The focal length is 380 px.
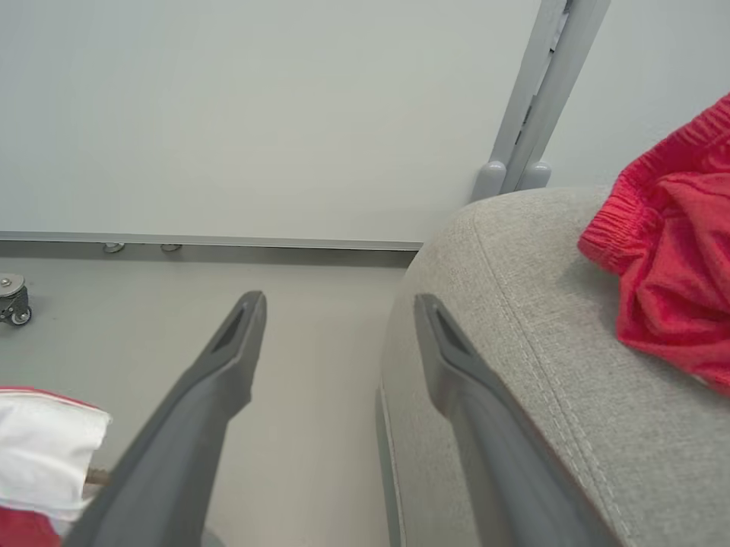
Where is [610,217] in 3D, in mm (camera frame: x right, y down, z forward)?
(125, -28, 201)

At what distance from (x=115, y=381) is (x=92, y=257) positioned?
31.3 centimetres

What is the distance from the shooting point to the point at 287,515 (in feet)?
1.375

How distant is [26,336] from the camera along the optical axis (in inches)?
21.22

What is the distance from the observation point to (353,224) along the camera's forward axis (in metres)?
0.647

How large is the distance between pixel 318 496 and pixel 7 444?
1.129ft

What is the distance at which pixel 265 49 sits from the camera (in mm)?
452

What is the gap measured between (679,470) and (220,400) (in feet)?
0.613

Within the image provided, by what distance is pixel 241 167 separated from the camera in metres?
0.556

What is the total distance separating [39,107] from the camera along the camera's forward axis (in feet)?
1.516

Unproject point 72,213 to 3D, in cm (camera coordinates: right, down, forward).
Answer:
(-50.0, -10.4, 58.3)

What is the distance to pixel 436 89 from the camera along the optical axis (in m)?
0.508

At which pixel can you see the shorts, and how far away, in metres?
(715, 251), 0.164 metres

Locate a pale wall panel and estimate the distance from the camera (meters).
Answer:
(182, 113), 0.492 meters

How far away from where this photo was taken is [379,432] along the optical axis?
0.505m

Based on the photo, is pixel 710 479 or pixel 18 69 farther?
pixel 18 69

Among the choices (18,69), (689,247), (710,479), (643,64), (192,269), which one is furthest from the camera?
(192,269)

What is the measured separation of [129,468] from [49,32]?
59.6 centimetres

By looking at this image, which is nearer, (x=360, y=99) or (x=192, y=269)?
(x=360, y=99)
